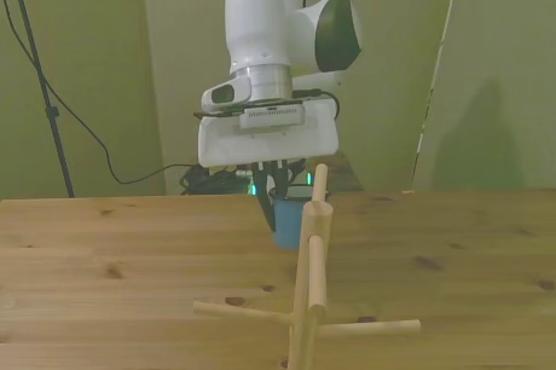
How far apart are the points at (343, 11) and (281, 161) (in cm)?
22.5
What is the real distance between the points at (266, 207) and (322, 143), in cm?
11.8
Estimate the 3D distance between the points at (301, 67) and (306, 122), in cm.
10.0
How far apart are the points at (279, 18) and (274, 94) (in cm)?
10.0
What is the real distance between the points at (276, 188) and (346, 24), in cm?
24.6
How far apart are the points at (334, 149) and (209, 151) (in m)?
0.17
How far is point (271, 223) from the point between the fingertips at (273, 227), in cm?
1.5
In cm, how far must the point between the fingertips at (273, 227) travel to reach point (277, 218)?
1.9
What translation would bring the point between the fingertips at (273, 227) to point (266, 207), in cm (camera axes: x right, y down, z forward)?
-1.2, -2.9, -1.4
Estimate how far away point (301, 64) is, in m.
0.70
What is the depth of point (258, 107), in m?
0.65
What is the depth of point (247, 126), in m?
0.66
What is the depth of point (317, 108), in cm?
66.0
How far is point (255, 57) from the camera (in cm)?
63.1
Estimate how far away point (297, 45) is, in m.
0.69
